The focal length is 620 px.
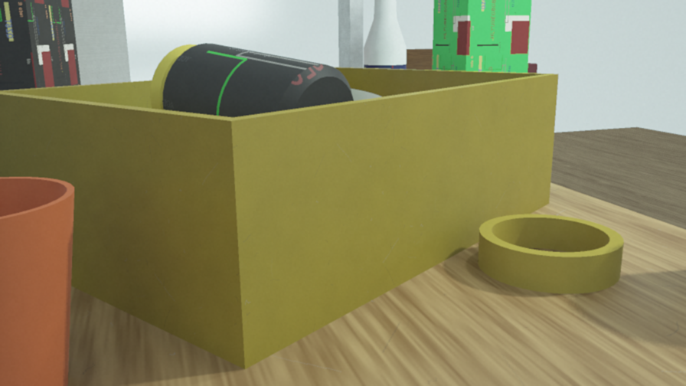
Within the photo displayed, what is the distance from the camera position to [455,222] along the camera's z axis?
444mm

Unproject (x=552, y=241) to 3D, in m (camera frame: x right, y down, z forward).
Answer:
(0.155, 0.036, 0.458)

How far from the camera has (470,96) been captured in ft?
1.419

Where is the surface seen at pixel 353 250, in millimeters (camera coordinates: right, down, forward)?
(6, 32, 352)

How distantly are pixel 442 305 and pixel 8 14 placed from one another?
0.593 m

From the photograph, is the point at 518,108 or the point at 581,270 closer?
the point at 581,270

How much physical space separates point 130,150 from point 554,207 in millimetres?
392

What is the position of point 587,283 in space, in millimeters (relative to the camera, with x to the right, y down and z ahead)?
(150, 56, 380)

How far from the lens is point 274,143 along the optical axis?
291 millimetres

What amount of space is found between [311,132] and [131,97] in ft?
0.849

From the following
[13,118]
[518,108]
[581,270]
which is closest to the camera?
[581,270]

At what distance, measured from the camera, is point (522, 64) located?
64.9 centimetres

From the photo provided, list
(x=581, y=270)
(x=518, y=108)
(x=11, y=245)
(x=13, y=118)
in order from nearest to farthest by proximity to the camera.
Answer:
(x=11, y=245)
(x=581, y=270)
(x=13, y=118)
(x=518, y=108)

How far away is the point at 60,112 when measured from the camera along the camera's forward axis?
1.197 feet

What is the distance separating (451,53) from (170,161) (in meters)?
0.414

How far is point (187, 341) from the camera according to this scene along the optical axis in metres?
0.326

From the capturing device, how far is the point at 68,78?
0.823 m

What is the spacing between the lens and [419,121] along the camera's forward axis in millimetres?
386

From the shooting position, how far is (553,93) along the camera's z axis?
551mm

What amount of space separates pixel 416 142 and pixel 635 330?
163 millimetres

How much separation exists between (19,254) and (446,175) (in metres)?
0.271

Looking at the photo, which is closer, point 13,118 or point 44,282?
point 44,282
